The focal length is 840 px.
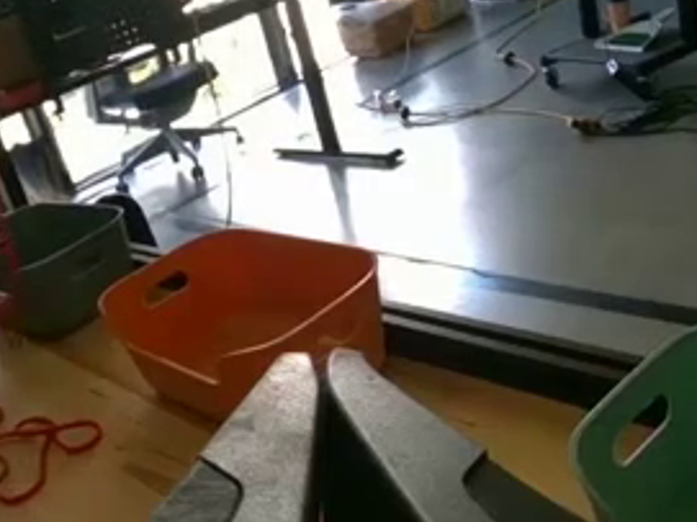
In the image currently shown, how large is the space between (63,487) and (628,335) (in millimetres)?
1711

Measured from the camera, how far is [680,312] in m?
1.975

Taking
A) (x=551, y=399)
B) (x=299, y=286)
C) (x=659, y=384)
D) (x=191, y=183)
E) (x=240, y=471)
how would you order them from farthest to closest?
1. (x=191, y=183)
2. (x=299, y=286)
3. (x=551, y=399)
4. (x=659, y=384)
5. (x=240, y=471)

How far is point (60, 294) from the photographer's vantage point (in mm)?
561

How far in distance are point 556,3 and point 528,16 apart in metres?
0.222

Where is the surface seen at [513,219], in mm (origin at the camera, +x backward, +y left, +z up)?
(-2631, -494, 127)

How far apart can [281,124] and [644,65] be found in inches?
62.61

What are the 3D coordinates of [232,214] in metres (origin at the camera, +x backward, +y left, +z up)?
(-3.328, 0.474, 0.187)

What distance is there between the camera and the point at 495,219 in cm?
266.2

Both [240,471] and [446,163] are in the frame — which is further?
[446,163]

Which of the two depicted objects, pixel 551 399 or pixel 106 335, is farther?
pixel 106 335

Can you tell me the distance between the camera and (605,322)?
2009 millimetres

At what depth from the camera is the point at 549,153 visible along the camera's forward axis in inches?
120.83

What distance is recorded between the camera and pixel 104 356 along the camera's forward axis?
0.528m

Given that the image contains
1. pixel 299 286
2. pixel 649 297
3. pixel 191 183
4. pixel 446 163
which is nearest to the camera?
pixel 299 286

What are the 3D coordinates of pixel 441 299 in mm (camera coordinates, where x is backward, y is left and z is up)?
(-2294, -240, -103)

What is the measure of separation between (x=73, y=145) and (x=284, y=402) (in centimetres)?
385.7

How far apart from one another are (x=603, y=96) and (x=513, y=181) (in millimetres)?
759

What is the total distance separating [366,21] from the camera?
461.8 centimetres

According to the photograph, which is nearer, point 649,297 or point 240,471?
point 240,471

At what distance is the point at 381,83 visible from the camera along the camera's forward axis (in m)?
4.417

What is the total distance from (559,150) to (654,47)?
0.690 metres

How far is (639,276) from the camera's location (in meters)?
2.158
